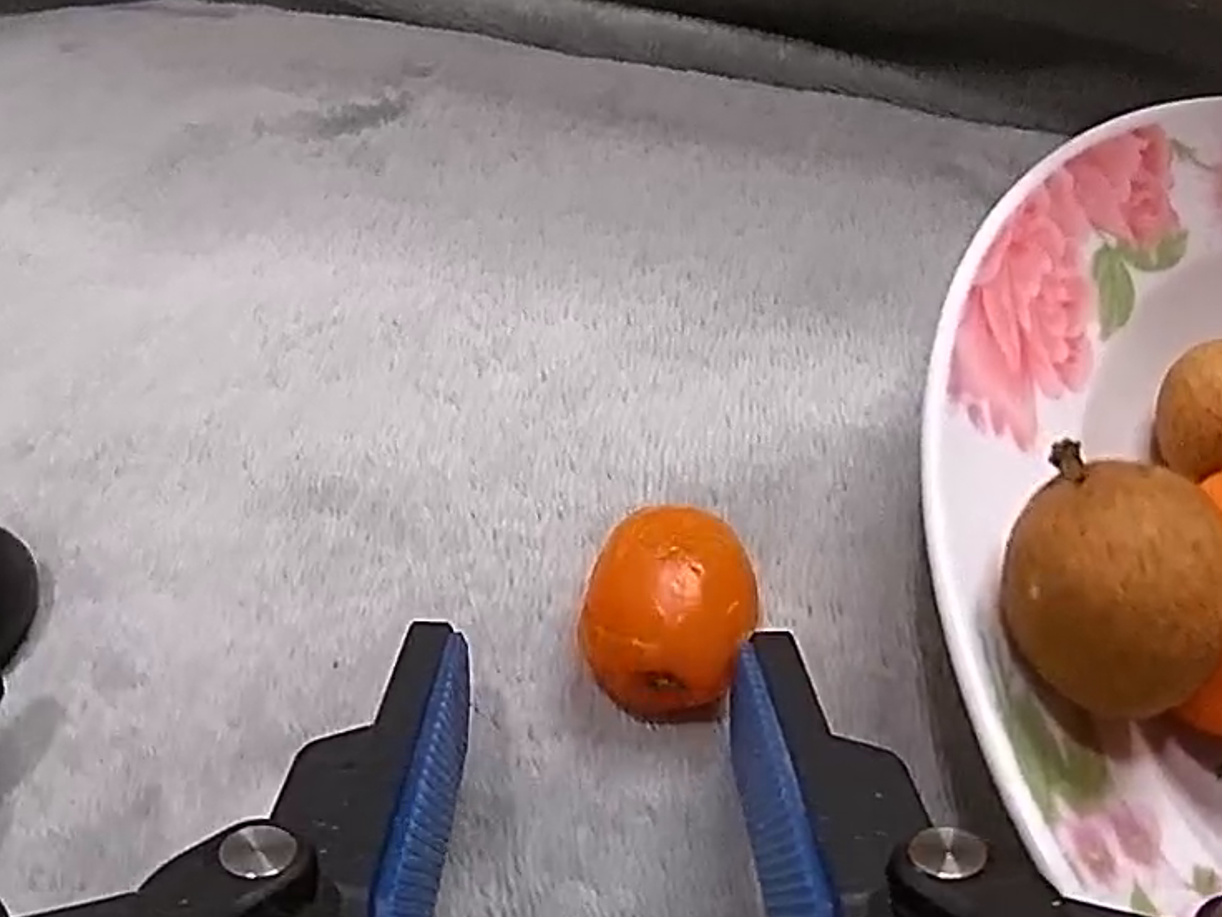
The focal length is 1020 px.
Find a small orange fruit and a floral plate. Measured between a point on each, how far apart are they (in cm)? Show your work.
Small orange fruit: pixel (669, 610), depth: about 12.2 cm
Floral plate: pixel (1065, 283), depth: about 14.1 cm
Offset across the image: about 7.5 cm
Depth offset = 14.1 - 12.2 = 1.9 cm
Total distance = sqrt(offset across the image^2 + depth offset^2) = sqrt(7.5^2 + 1.9^2) = 7.7 cm
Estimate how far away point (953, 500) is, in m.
0.112
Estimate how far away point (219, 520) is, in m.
0.158
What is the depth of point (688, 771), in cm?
12.6
